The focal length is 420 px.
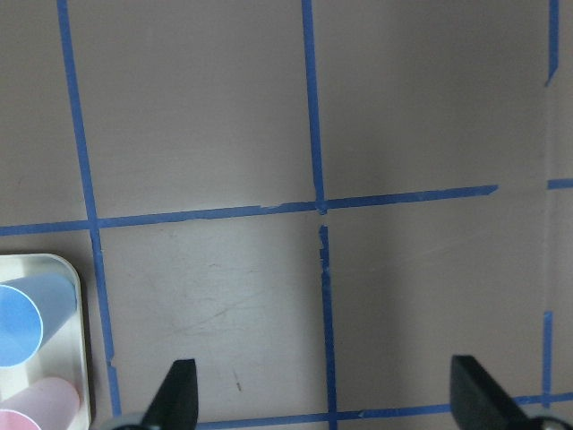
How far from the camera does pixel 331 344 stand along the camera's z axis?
0.457 meters

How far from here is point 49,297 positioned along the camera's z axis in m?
0.393

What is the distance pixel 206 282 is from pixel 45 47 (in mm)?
288

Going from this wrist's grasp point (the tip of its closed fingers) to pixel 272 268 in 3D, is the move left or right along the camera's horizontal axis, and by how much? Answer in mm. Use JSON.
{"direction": "left", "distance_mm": 30}

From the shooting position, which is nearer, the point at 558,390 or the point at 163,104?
the point at 163,104

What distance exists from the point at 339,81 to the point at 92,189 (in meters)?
0.279

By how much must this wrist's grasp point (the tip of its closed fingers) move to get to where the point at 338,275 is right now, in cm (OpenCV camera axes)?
(4.1, 0.6, 28.7)

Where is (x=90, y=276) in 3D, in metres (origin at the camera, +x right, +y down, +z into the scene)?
(-0.213, 0.064, 0.447)

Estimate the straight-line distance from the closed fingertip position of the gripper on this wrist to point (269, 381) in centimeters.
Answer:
32.9

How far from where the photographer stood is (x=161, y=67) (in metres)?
0.418

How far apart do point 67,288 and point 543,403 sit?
1.758 feet

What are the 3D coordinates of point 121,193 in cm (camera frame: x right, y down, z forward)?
(-17.5, -2.4, 43.4)

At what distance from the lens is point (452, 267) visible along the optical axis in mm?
446

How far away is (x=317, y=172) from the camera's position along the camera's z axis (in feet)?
1.419

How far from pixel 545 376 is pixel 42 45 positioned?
0.641 metres

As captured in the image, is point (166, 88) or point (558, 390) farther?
point (558, 390)

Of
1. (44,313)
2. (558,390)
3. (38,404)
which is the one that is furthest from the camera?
(558,390)

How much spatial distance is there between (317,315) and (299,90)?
0.239 meters

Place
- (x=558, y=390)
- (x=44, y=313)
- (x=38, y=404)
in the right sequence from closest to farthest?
(x=44, y=313)
(x=38, y=404)
(x=558, y=390)

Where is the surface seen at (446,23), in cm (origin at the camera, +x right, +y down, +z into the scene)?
(15.7, -19.3, 41.4)

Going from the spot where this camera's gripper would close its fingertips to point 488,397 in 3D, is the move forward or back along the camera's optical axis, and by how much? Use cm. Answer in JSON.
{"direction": "back", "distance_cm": 4.3}

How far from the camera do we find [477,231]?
44.1cm

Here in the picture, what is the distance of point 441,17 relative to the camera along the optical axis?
0.413 m

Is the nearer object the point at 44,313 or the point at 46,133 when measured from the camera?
the point at 44,313

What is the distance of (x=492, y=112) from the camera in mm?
425

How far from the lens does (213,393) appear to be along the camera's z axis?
1.521 feet

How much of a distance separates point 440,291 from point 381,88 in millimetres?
225
